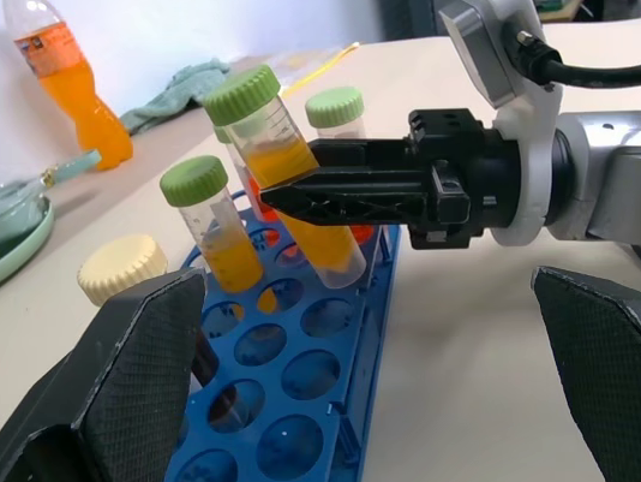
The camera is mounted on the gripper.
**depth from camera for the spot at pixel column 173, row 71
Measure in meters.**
0.844 meters

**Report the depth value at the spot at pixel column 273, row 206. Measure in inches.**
8.8 inches

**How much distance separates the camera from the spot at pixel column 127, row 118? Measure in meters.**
0.758 meters

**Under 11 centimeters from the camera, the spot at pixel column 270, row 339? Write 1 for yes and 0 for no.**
0

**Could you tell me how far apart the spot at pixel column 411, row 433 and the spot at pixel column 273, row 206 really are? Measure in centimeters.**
12.6 centimeters

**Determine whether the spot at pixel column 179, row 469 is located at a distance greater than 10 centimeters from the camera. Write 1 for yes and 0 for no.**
1

